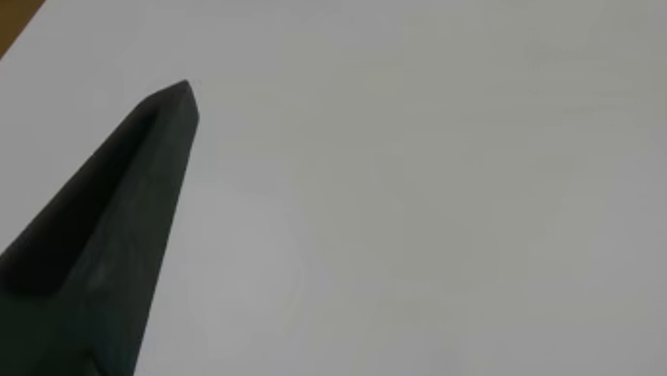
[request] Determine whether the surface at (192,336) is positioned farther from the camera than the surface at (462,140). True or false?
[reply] false
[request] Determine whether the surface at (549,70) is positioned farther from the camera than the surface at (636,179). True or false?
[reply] true
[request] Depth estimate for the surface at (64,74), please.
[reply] 14.9 inches
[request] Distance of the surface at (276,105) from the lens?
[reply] 13.5 inches
